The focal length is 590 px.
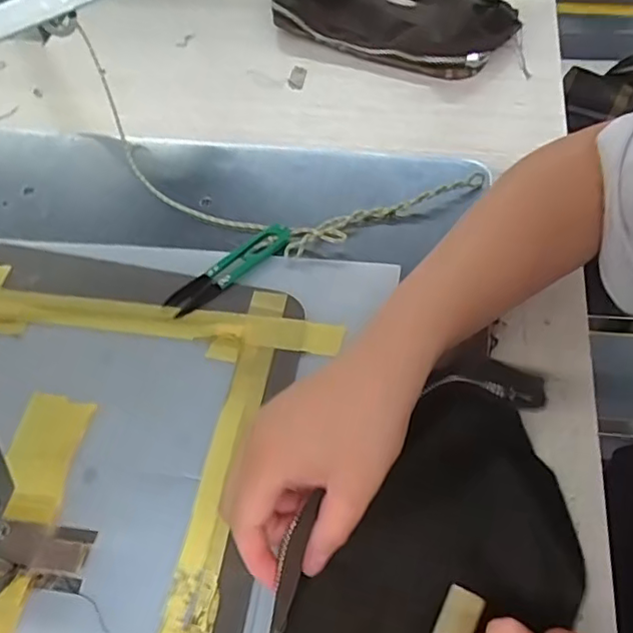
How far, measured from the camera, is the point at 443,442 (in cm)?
33.0

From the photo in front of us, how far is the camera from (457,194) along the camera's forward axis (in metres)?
0.462

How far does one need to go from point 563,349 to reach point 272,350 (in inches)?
7.89

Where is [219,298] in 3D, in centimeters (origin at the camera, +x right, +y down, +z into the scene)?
(-6.9, -1.2, 42.6)

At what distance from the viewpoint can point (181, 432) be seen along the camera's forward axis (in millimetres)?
370

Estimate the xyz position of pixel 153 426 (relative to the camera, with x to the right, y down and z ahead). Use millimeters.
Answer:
(-102, 70, 373)

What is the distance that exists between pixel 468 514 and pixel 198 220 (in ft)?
0.986

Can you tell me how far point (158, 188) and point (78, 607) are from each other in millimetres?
319

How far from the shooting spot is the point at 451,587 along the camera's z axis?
29.9 centimetres

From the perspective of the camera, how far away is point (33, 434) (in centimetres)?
38.0

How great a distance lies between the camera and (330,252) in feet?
1.459

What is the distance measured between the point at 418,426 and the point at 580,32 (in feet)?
6.562

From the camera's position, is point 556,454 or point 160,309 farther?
point 160,309

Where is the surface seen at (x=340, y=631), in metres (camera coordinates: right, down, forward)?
(0.012, 0.155, 0.282)

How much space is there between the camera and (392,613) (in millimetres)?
290

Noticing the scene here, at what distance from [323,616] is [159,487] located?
12.6 cm

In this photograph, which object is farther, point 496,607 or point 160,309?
point 160,309

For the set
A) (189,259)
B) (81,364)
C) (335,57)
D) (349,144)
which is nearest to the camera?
(81,364)

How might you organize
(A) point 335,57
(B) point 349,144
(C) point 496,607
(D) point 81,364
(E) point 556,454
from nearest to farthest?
(C) point 496,607
(E) point 556,454
(D) point 81,364
(B) point 349,144
(A) point 335,57

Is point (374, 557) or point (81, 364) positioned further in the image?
point (81, 364)

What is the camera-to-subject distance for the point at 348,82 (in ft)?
1.952

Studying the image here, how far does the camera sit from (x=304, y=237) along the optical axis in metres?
0.442
